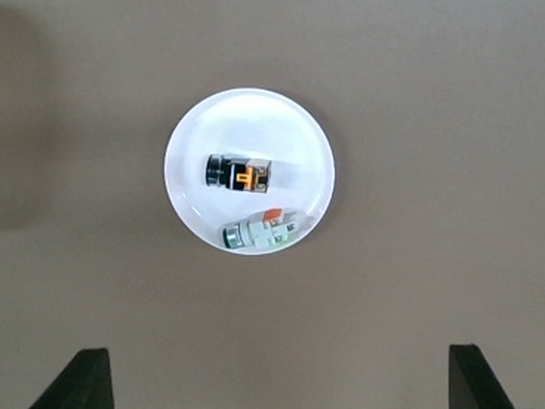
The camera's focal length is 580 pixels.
Q1. What's the camera depth reading for the surface at column 316, row 378?
Options: 70.6 cm | 46.4 cm
A1. 70.6 cm

Q2. The surface at column 17, row 116 is how far from the camera?
Options: 694.1 cm | 65.4 cm | 143.7 cm | 315.8 cm
A2. 65.4 cm

Q3. Depth estimate for the surface at column 499, row 116, please.
Options: 28.2 cm | 59.2 cm
A3. 59.2 cm

Q4. Measure the surface at column 265, row 316 to the surface at column 493, row 234, straight line.
Options: 5.8 cm | 61.0 cm | 27.8 cm | 12.7 cm
A4. 27.8 cm

Q5. The surface at column 79, row 347: how much farther than the surface at column 493, row 234?
Options: 18.6 cm | 9.9 cm | 5.3 cm | 35.0 cm
A5. 9.9 cm

Q6. Tell me if the surface at column 265, row 316 is nearer to the camera than 30 cm.
Options: Yes | No
A6. No

Q7. The surface at column 362, row 357 is how far from the camera?
Options: 69.2 cm | 31.7 cm | 6.7 cm | 14.6 cm
A7. 69.2 cm

